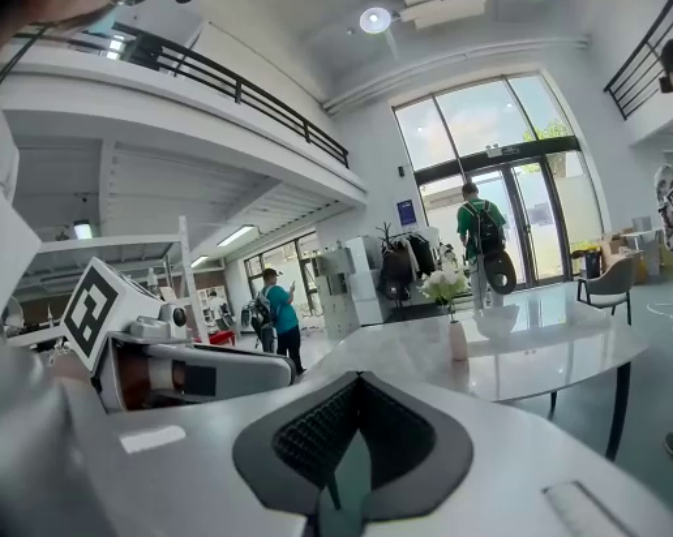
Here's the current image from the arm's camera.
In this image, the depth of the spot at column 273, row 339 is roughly 2.55 meters.
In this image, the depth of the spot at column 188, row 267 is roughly 1.18 meters.
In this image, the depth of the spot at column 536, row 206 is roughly 2.38 meters.
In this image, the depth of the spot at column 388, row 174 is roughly 3.62 meters.
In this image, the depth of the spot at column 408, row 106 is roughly 3.43 meters.
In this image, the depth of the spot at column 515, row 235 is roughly 2.69 meters.
